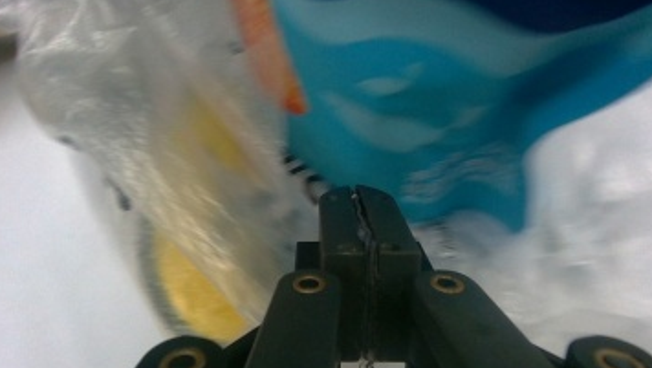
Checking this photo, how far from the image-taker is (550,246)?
0.123 meters

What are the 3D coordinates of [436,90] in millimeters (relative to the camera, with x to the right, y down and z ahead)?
(23, -19, 84)

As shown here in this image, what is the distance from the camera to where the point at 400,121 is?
0.308 ft

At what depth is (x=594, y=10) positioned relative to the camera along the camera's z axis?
0.064 m

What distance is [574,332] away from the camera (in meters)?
0.111

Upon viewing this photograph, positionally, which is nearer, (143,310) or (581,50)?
(581,50)

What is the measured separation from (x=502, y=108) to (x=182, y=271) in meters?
0.114

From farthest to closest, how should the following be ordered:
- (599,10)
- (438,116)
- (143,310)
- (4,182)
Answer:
(4,182) → (143,310) → (438,116) → (599,10)

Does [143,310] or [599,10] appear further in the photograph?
[143,310]

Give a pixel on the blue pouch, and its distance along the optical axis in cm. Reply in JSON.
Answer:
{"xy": [482, 96], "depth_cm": 8.3}

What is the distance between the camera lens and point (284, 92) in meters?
0.121

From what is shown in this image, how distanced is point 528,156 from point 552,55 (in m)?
0.032

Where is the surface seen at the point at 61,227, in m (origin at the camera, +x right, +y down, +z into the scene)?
(-0.108, 0.018, 0.159)

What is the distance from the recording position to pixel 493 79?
0.258ft

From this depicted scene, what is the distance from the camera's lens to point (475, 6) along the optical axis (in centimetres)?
6.8

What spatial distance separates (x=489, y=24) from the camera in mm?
69

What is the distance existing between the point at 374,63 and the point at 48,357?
143mm
